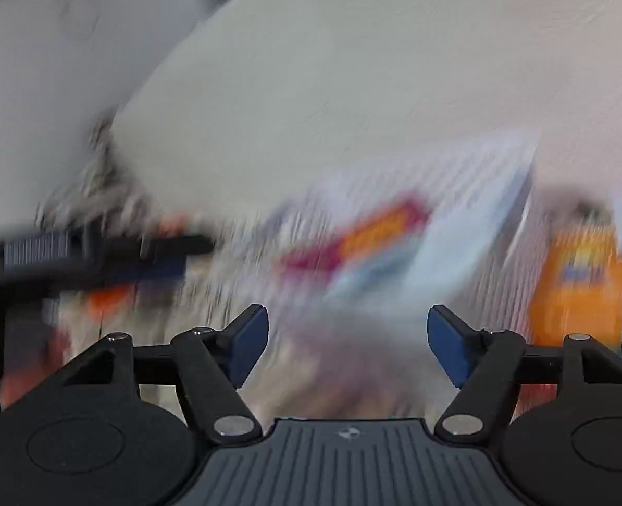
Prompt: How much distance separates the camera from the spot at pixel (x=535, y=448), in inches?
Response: 1.9 in.

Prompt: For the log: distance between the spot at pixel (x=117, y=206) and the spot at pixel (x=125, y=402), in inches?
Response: 58.5 in.

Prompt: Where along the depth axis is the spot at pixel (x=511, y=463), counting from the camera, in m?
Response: 0.046 m.

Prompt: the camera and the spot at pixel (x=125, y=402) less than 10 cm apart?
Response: Yes.

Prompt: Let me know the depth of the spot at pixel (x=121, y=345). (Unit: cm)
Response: 8.5 cm.

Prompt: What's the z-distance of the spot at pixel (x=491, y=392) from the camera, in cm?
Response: 6.6 cm.

